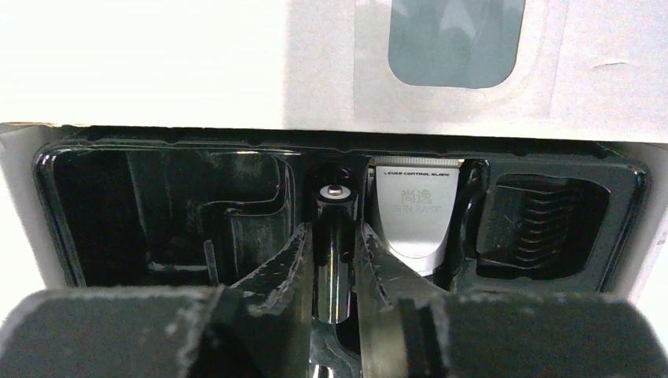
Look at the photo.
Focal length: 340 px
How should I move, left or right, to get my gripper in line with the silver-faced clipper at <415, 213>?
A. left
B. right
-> B. right
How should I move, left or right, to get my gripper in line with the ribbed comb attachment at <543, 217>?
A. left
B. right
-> B. right
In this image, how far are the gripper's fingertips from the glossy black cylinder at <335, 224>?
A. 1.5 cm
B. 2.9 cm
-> A. 1.5 cm
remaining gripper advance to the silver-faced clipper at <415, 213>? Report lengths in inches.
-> 0.4 in
